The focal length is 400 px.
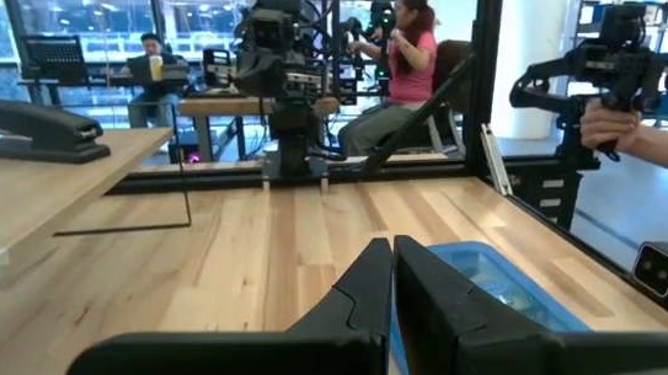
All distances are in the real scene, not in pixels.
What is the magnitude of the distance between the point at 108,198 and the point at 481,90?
2.319 ft

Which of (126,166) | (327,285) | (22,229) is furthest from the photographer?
(327,285)

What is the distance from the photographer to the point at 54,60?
3.712 metres

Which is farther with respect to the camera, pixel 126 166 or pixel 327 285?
pixel 327 285

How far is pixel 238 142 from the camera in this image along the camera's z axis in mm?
2938

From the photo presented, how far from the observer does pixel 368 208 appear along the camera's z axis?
65.3cm

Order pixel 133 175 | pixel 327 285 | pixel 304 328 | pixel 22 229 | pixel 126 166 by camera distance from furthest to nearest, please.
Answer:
pixel 133 175, pixel 327 285, pixel 126 166, pixel 22 229, pixel 304 328

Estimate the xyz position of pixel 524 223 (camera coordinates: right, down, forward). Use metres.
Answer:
(0.288, 0.054, 0.586)

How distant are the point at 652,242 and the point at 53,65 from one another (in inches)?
179.46

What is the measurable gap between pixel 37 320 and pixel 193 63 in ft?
12.179

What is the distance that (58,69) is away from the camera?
12.252 feet

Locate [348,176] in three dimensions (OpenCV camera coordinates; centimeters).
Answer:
(2.9, -2.2, 77.6)

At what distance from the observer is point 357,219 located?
61.1 cm

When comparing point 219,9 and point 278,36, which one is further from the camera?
point 219,9

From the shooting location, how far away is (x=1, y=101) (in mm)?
407

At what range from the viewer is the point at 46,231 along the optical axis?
0.259m

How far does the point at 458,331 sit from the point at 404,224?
0.541 m

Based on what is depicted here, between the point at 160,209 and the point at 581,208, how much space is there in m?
3.058

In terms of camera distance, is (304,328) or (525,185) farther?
(525,185)

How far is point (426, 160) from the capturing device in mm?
825

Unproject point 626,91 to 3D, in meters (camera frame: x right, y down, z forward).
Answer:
(0.370, -0.121, 0.481)

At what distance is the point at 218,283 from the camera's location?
45.4 cm

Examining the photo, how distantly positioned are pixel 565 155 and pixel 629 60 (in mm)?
395
